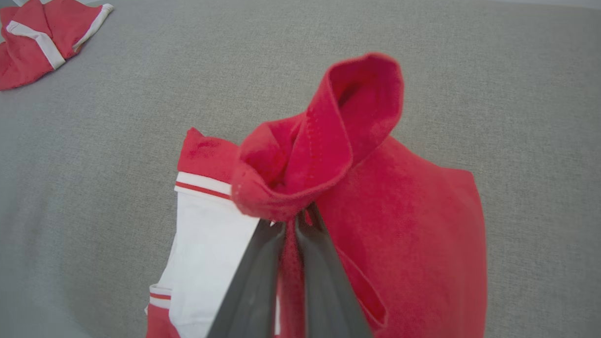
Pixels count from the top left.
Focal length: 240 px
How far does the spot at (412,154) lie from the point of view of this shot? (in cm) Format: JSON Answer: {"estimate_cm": 20.1}
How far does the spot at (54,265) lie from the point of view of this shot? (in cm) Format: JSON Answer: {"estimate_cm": 22.9}
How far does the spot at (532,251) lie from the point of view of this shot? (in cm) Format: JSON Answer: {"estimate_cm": 16.7}
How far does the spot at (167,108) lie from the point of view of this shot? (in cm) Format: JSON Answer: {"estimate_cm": 25.8}
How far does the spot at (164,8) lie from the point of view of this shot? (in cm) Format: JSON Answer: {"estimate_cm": 35.9}
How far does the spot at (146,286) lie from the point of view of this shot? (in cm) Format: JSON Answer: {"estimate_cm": 20.4}
